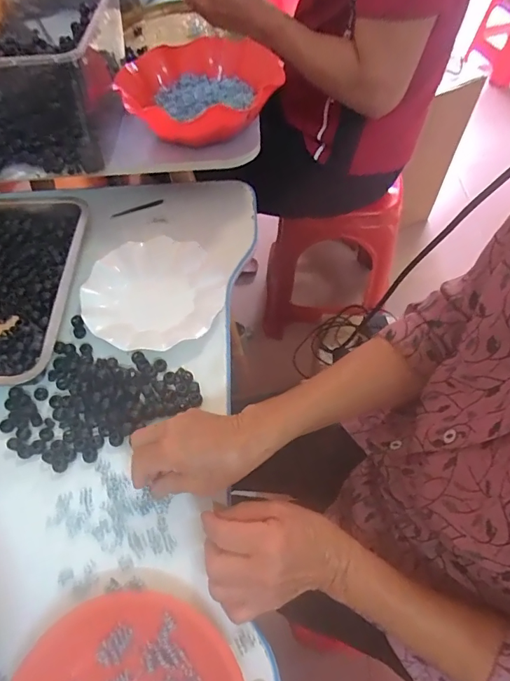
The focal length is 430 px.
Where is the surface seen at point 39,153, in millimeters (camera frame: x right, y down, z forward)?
(-304, -258, 621)

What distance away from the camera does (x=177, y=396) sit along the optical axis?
0.477 metres

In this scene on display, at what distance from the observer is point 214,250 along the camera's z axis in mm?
601

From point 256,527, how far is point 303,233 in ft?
2.750

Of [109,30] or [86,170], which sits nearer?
[86,170]

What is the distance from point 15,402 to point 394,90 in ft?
2.304

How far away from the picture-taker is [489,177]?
233.7 centimetres

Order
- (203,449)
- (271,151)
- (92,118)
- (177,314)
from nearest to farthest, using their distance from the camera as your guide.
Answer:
(203,449) → (177,314) → (92,118) → (271,151)

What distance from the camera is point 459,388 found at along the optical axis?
1.224 feet

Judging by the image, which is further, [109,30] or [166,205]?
[109,30]

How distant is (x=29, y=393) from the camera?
480 millimetres

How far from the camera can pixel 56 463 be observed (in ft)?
1.434

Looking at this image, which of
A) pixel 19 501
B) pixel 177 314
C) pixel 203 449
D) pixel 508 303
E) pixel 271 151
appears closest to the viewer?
pixel 508 303

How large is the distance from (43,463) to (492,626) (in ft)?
1.445

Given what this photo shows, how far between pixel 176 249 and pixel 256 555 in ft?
1.366

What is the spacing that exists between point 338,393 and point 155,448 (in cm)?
18.1

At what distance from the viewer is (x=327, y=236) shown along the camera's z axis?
41.95 inches

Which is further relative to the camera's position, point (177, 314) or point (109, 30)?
point (109, 30)

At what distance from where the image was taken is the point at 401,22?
2.164 ft

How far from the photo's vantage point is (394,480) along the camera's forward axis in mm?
426

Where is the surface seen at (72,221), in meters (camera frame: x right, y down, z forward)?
(-0.259, -0.163, 0.614)

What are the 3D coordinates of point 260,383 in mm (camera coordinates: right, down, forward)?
(14, 132, 1250)

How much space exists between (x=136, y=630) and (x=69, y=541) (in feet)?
0.363
